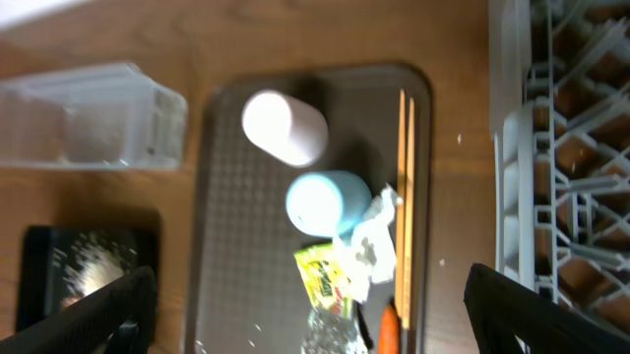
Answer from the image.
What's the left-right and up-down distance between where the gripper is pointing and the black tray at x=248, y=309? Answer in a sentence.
To face the black tray at x=248, y=309 head-on, the hand should translate 81 millimeters left and 248 millimeters down.
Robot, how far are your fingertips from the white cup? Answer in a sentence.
The Euclidean distance from the gripper fingertips to the white cup is 234 millimeters.
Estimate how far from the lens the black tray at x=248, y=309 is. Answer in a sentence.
From the lens, the black tray at x=248, y=309 is about 400 millimeters away.
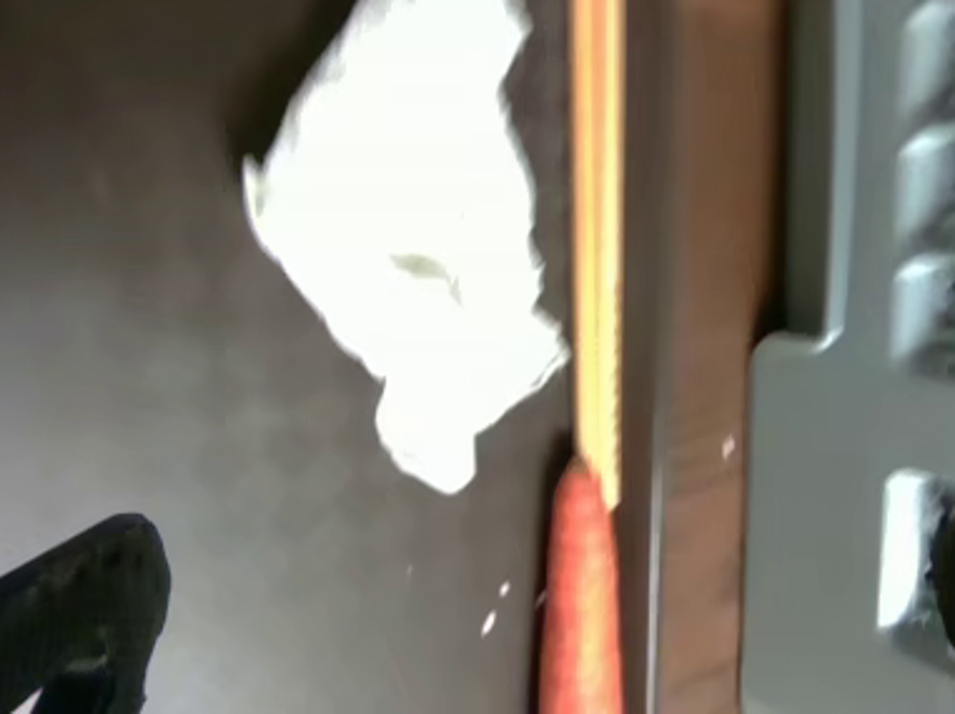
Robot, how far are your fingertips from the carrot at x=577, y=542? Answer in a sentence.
The Euclidean distance from the gripper fingertips to the carrot at x=577, y=542 is 155 millimeters.
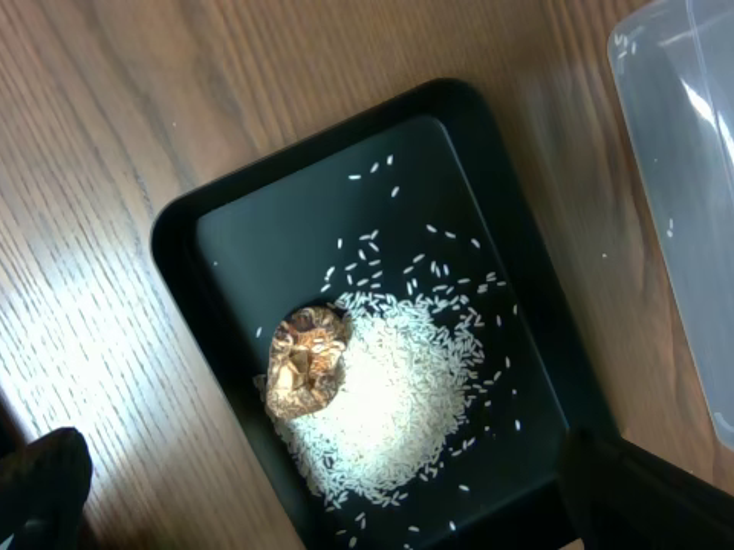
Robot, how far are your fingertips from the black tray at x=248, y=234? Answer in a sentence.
The Euclidean distance from the gripper fingertips to the black tray is 202 millimeters.
